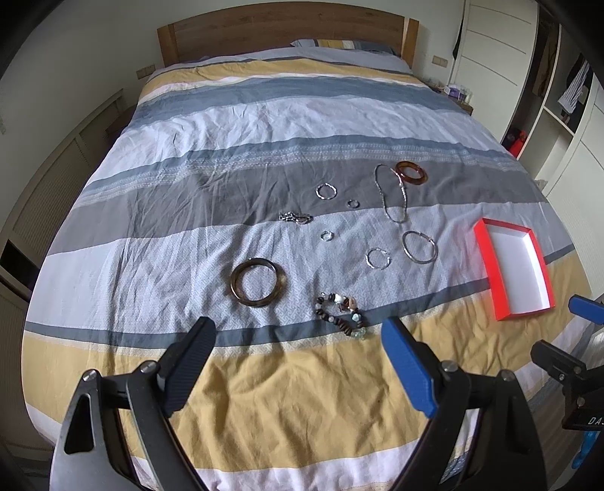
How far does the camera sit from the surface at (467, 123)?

Roughly 70.1 cm.

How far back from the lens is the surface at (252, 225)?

Roughly 38.9 cm.

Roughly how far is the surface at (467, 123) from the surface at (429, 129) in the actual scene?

Roughly 36.2 cm.

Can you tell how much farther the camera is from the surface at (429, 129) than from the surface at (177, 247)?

Roughly 24.8 cm.

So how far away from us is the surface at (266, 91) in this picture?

Roughly 76.9 cm.

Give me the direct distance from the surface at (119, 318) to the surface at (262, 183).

Roughly 36.6 cm.

